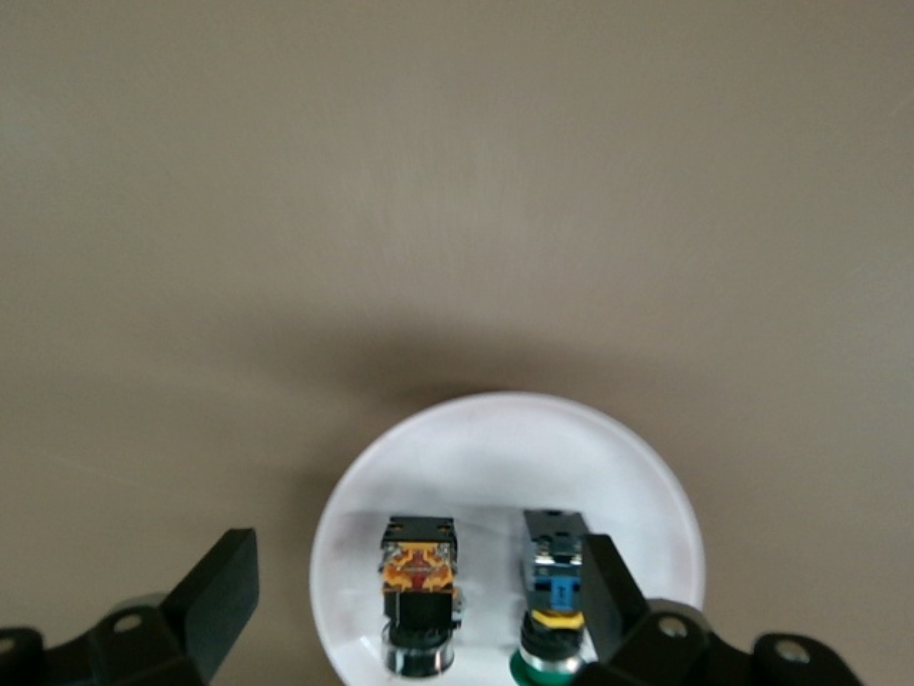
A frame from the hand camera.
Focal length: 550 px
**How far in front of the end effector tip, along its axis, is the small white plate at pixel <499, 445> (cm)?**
10.3 cm in the pointing direction.

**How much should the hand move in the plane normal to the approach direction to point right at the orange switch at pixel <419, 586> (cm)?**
The gripper should go 0.7 cm left and 5.5 cm down.

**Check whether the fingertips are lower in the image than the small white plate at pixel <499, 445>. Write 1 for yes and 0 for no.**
1.

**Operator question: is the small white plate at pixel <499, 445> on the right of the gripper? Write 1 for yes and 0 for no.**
1

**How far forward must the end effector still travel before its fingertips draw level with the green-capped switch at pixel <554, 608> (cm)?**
7.1 cm in the pointing direction.

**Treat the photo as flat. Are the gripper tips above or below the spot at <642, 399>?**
The gripper tips appear below the spot at <642, 399> in the photo.

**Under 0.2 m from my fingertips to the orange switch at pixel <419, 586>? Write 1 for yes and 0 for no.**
1

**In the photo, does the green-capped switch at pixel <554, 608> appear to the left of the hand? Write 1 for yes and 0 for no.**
0

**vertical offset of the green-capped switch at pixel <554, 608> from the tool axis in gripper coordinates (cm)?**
It's 6.5 cm down in the gripper's frame.

